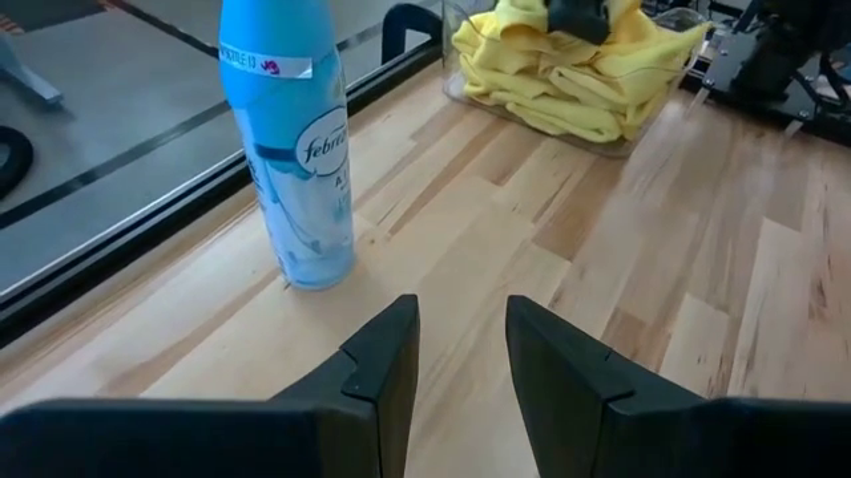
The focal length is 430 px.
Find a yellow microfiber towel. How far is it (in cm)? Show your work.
Position in the image: (583, 88)
Edge pixels: (463, 71), (681, 71)
Size in the image = 681 - 463 = 218 px
Physical size ~ 21.6 cm
Distance from the camera = focal length * physical size / size in the image = 430 * 21.6 / 218 = 42.6 cm
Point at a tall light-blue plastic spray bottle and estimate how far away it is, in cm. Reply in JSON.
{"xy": [282, 71], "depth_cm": 19.2}
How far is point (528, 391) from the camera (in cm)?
8.8
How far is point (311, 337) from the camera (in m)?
0.297
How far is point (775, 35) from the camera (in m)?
0.488
